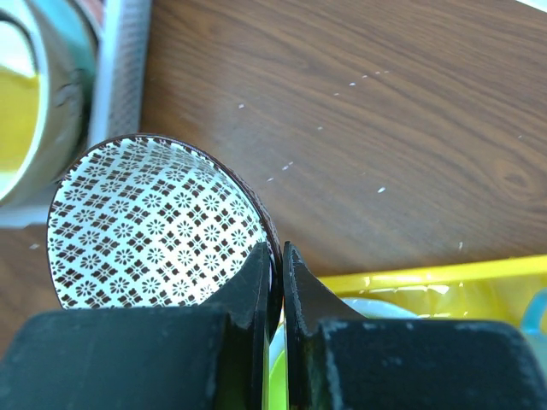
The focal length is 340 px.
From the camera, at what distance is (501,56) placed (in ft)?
1.030

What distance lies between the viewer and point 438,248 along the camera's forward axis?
0.306 m

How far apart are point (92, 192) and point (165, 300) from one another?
7.0 centimetres

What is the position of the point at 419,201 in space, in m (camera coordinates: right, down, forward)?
(0.130, -0.009, 0.313)

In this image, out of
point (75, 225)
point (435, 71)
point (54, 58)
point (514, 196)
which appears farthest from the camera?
point (435, 71)

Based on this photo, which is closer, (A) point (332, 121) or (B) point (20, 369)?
(B) point (20, 369)

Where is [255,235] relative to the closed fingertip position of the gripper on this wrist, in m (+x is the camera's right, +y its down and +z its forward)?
(-0.011, -0.005, 0.019)

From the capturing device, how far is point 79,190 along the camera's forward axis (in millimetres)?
153

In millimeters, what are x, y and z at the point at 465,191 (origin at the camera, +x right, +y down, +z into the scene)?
(170, -17, 307)

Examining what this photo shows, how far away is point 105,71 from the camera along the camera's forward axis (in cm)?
26.1

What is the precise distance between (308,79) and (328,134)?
0.063m

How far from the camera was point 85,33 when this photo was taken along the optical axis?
286 millimetres

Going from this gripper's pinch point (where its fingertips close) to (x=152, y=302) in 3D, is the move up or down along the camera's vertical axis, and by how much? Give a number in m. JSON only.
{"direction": "down", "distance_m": 0.033}

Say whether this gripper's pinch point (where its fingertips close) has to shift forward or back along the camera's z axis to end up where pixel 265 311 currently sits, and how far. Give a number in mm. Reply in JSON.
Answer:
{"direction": "back", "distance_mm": 72}

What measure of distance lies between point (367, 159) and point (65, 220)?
256 mm

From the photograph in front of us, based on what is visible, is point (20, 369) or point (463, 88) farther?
point (463, 88)

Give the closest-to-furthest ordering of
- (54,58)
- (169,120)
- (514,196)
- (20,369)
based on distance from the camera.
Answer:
(20,369) → (54,58) → (514,196) → (169,120)

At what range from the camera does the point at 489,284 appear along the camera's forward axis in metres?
0.291

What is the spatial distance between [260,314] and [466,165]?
0.302m

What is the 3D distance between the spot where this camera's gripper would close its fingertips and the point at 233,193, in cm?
3.7

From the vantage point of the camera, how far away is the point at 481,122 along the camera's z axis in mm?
311

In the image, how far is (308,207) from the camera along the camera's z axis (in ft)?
1.082

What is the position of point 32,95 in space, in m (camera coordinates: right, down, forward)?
(-0.185, -0.086, 0.248)

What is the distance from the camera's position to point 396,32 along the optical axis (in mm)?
333

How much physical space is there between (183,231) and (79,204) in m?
0.052

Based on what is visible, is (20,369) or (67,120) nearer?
(20,369)

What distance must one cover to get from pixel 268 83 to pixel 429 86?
159 millimetres
